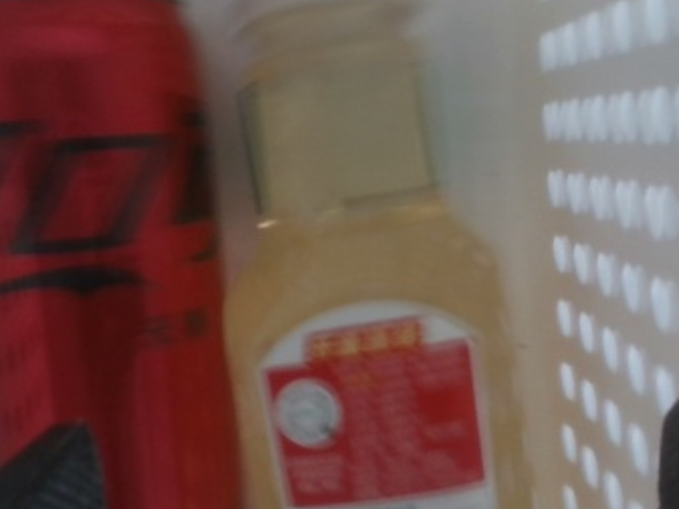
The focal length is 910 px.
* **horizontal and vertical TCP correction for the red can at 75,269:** Left 6 cm and up 0 cm.
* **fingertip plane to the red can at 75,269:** 6 cm.
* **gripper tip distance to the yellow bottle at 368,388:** 5 cm.
